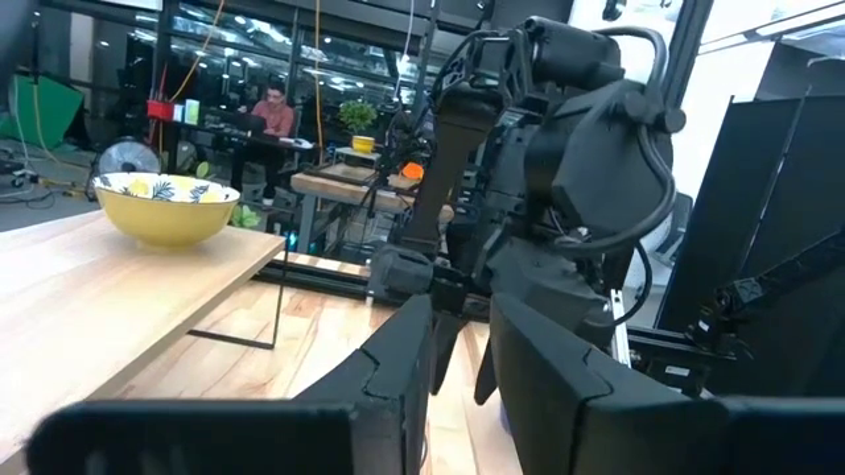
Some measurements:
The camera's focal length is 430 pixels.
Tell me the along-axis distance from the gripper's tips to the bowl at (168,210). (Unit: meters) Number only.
0.245
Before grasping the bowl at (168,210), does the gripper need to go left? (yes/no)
Yes
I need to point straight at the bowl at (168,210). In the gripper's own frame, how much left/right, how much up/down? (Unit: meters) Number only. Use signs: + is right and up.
(-0.226, -0.041)
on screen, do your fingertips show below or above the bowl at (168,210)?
Below
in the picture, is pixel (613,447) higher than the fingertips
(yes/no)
No
